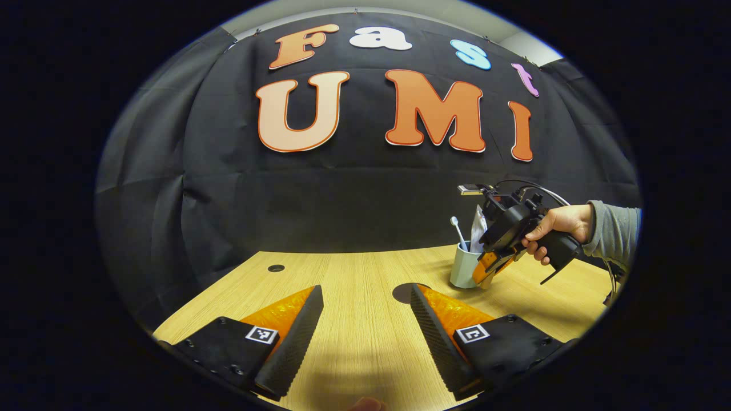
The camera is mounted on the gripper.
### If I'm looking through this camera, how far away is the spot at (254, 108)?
48.3 centimeters

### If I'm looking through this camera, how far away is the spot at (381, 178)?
57.8 centimeters

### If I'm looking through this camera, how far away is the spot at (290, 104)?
47.9 centimeters

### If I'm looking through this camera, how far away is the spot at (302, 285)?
45.2 centimeters

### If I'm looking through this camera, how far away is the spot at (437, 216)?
63.6 centimeters

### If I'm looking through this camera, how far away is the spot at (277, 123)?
49.4 centimeters

